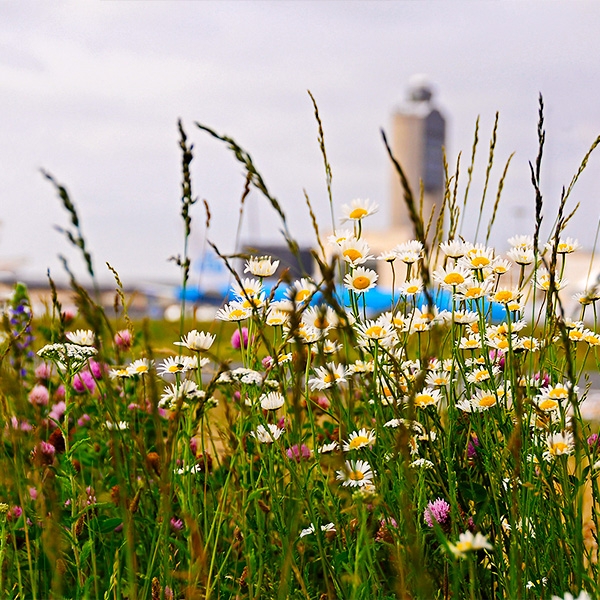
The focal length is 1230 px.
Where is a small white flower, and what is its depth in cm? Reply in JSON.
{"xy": [197, 340], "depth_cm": 134.8}
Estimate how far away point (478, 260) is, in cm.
136.2
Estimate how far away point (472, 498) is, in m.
1.364
